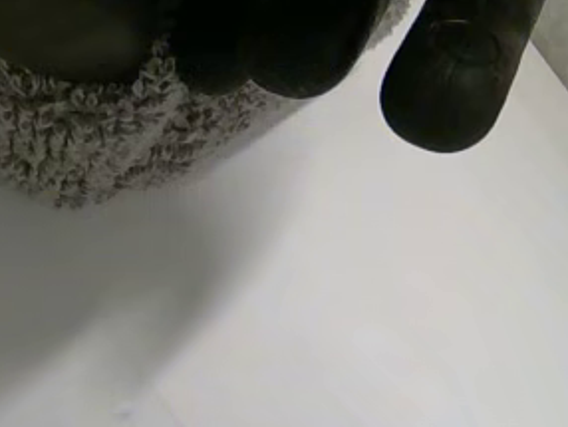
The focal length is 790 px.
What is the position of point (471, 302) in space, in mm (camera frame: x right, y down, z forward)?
(61, 29, 271)

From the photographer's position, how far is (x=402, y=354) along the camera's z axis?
22.2cm

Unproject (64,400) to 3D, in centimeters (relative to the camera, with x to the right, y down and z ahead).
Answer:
(-3.7, 3.1, 13.0)

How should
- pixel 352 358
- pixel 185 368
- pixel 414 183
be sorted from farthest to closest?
pixel 414 183, pixel 352 358, pixel 185 368

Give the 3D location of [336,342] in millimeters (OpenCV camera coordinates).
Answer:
(13, 32, 200)

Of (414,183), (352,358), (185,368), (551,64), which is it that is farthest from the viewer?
(551,64)

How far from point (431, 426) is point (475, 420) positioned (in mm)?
25

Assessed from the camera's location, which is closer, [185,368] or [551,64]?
[185,368]

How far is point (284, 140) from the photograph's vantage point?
9.29 inches

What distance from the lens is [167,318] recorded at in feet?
0.52

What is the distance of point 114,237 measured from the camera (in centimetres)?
15.8

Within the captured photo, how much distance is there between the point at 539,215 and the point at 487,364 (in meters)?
0.14

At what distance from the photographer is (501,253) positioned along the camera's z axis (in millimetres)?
316

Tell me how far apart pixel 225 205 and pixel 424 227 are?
101 mm

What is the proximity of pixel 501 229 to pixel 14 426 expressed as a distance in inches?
9.76

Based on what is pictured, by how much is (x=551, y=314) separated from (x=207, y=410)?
205mm

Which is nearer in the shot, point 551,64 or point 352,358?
point 352,358

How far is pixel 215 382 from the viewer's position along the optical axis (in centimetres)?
16.0

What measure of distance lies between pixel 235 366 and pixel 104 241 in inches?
1.52

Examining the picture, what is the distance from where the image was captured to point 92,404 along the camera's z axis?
13.4cm

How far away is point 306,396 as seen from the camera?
0.18m

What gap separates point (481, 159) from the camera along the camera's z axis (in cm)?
36.1

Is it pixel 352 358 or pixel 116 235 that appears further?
pixel 352 358
